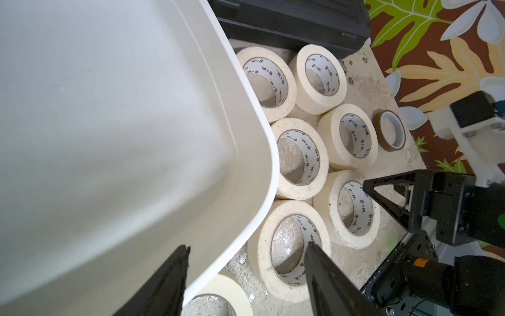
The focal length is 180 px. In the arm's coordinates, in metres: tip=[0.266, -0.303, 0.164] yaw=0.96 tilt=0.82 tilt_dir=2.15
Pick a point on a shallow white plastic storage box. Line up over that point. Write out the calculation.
Shallow white plastic storage box: at (262, 164)
Spot straight below the gripper: (218, 235)
Error right in the picture ≈ 0.045 m
Error up in the picture ≈ 0.067 m
Picture right, in the arm's axes = (cos(yaw), sin(yaw)) = (cos(0.96), sin(0.96)) = (0.574, 0.819)
Picture up, in the arm's axes = (-sin(yaw), cos(yaw)) = (-0.819, 0.574)
Move = error right × picture right + error up × picture up = 0.045 × (0.574, 0.819) + 0.067 × (-0.819, 0.574) = (-0.029, 0.075) m
Goal = tip + move = (0.266, -0.303) + (-0.029, 0.075) = (0.237, -0.228) m
Length of the move = √((-0.029)² + 0.075²) = 0.080 m
Lined up already (within 0.02 m)? 0.080 ≥ 0.02, so no
